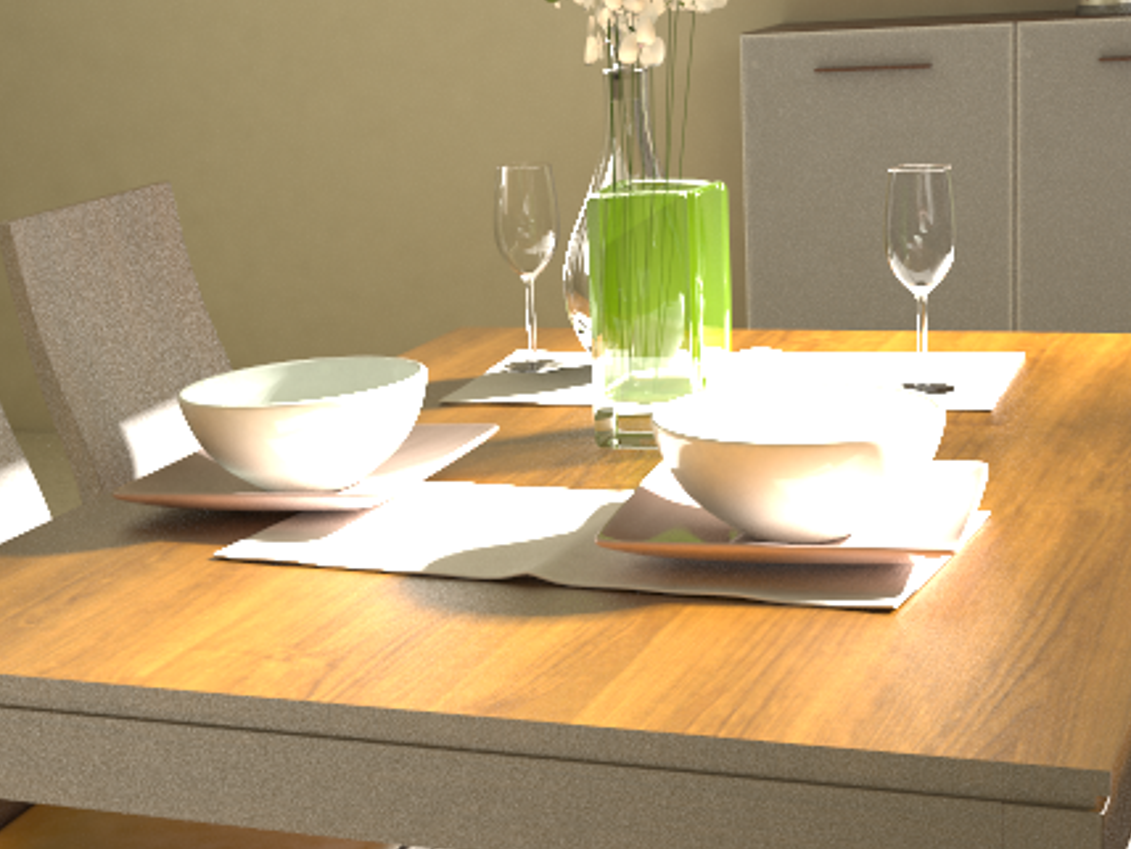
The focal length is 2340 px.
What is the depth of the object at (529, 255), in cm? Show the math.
Endpoints: (526, 165), (526, 370)
Physical span ≈ 23.4 cm
Span in pixels = 370 - 165 = 205 px
Distance from the camera = focal length · physical span / span in pixels = 2340 · 23.4 / 205 = 267.1 cm
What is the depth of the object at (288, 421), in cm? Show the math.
Endpoints: (181, 409), (424, 398)
Physical span ≈ 22.8 cm
Span in pixels = √((424 - 181)² + (409 - 398)²) = 243 px
Distance from the camera = focal length · physical span / span in pixels = 2340 · 22.8 / 243 = 219.6 cm
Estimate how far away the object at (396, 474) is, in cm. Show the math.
Endpoints: (115, 494), (477, 447)
Physical span ≈ 34.2 cm
Span in pixels = √((477 - 115)² + (494 - 447)²) = 365 px
Distance from the camera = focal length · physical span / span in pixels = 2340 · 34.2 / 365 = 219.3 cm
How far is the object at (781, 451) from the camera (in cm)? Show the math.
Endpoints: (659, 438), (942, 438)
Physical span ≈ 22.9 cm
Span in pixels = 942 - 659 = 283 px
Distance from the camera = focal length · physical span / span in pixels = 2340 · 22.9 / 283 = 189.3 cm
